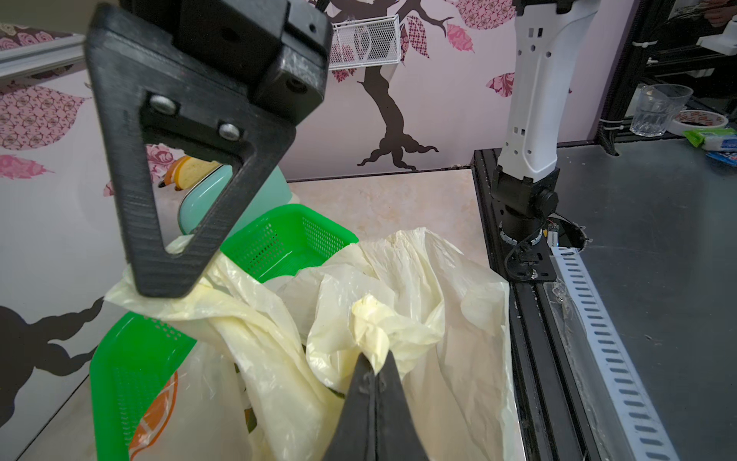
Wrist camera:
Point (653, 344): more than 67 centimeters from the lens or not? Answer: no
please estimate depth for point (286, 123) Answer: 11.2 centimeters
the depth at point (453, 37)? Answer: 58.3 centimeters
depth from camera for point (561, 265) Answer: 43.1 centimeters
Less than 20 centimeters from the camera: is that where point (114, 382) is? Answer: no
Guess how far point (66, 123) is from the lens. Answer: 47.8 centimeters
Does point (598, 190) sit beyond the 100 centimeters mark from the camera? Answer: no
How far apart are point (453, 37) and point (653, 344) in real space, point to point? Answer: 61.8 centimeters
